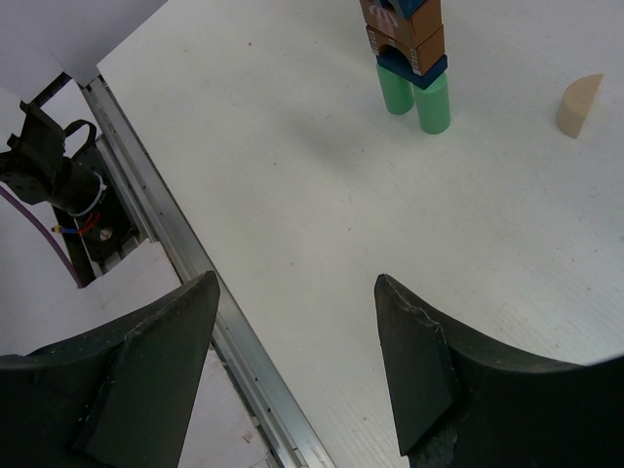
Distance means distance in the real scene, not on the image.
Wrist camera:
### How distant is the point at (126, 173) from the point at (407, 217)? Answer in a sentence.
The distance is about 16.0in.

### Need the farther of the point at (204, 142) and the point at (19, 23) from the camera. Answer in a sentence.
The more distant is the point at (19, 23).

### Which one's further back, the point at (299, 220) or the point at (126, 173)? Answer in a sentence.
The point at (126, 173), it's more distant.

### Find the real distance, not the image one, between the point at (362, 284) and the point at (19, 23). Answer in a sentence.
It's about 27.3in.

### How far is the point at (362, 284) from me, looking through this camera? Tell me briefly.
Roughly 13.7in.

### Distance of the point at (407, 217) from the lens? Tell me briefly.
About 14.1in.

### Distance of the point at (449, 312) from the lens? Tell me briefly.
Roughly 12.3in from the viewpoint.

